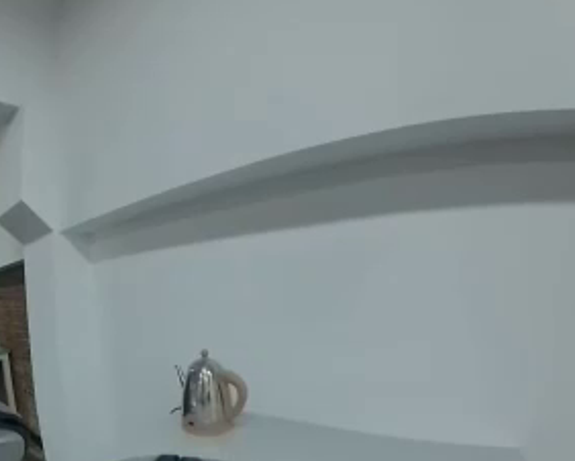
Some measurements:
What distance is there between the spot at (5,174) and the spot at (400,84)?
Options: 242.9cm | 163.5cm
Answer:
163.5cm
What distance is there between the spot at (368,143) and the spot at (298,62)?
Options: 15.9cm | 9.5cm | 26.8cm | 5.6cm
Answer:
26.8cm
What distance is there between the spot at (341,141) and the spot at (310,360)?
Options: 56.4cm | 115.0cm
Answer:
56.4cm
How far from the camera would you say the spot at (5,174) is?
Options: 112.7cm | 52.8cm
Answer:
112.7cm
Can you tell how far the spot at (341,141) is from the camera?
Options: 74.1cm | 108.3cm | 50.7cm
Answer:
74.1cm
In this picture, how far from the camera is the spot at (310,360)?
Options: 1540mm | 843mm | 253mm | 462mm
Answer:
843mm
